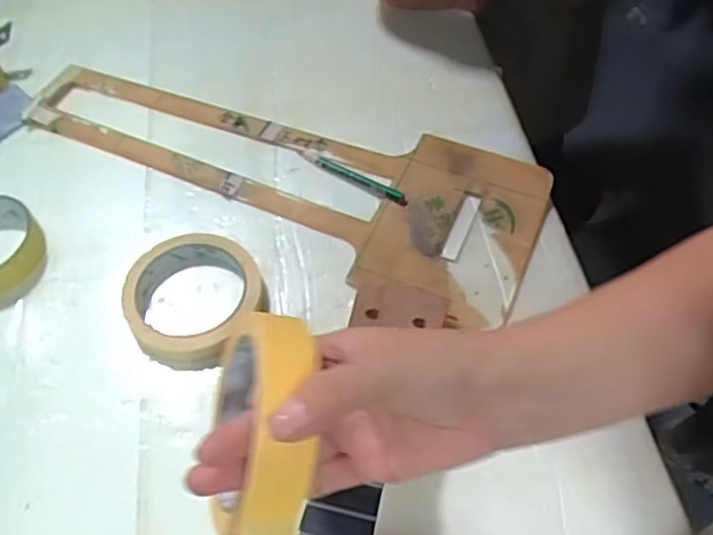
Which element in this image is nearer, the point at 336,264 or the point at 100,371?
the point at 100,371

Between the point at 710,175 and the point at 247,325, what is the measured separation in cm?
141.4

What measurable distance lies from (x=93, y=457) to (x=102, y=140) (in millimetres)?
285

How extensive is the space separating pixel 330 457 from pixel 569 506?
7.21 inches

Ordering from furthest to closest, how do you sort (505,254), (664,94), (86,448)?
(664,94), (505,254), (86,448)

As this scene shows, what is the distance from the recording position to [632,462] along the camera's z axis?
0.41 metres

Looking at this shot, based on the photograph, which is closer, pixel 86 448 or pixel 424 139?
pixel 86 448

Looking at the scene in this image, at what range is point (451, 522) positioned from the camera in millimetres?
395

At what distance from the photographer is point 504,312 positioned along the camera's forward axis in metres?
0.47

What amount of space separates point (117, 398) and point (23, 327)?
0.10m

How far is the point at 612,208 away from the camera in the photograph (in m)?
1.31

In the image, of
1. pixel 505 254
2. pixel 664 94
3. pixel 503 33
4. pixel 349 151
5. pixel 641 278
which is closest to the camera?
pixel 641 278

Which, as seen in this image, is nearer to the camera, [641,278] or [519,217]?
[641,278]

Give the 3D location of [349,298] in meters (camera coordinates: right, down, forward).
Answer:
(-0.005, 0.023, 0.490)

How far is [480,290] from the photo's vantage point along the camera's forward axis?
0.49m

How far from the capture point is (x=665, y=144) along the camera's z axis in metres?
1.46

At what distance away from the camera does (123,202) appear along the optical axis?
548mm

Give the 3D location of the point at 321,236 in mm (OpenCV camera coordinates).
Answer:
(-27, -24, 520)

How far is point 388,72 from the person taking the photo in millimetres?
621

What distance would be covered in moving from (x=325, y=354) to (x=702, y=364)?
0.18 meters

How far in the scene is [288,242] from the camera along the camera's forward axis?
1.703ft

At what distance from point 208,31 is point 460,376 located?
502mm

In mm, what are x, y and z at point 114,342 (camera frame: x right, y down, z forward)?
(-171, 53, 469)
